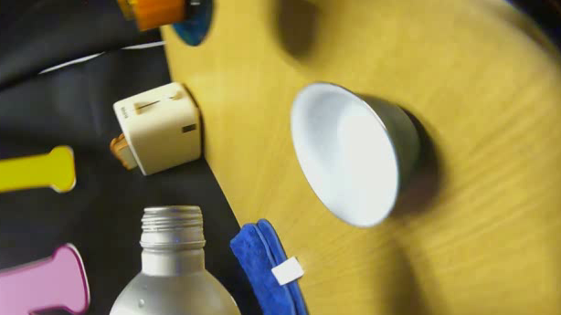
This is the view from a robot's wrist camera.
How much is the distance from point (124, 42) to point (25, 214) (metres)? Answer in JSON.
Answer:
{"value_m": 0.475}
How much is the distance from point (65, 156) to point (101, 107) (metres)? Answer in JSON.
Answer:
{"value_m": 0.152}
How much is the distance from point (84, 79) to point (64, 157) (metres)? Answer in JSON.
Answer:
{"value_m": 0.211}
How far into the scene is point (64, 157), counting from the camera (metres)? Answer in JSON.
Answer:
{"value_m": 0.464}
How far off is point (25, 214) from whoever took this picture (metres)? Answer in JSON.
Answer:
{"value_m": 0.374}
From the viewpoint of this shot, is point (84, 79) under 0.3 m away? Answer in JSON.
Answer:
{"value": false}
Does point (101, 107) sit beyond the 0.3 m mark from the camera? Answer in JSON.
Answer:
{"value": true}
